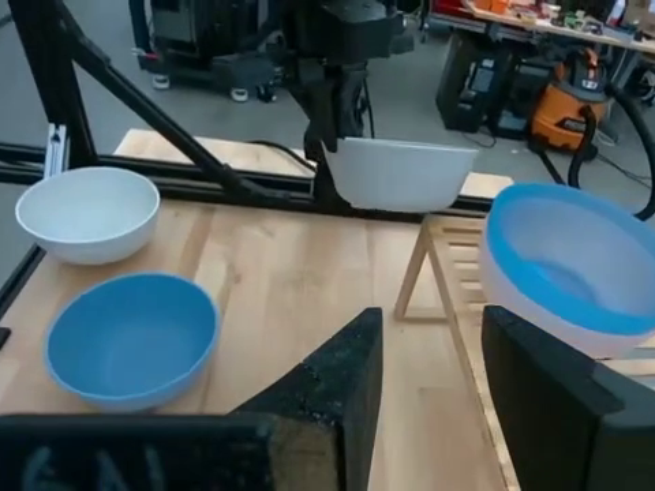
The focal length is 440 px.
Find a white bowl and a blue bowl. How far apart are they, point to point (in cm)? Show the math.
White bowl: at (88, 212), depth ≈ 58.0 cm
Blue bowl: at (133, 333), depth ≈ 47.9 cm
Gap across the image ≈ 18.5 cm
Depth gap = 58.0 - 47.9 = 10.1 cm
Total distance = sqrt(gap across the image^2 + depth gap^2) = sqrt(18.5^2 + 10.1^2) = 21.1 cm
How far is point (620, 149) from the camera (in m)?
3.171
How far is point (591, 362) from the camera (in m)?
0.074
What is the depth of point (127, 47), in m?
2.838
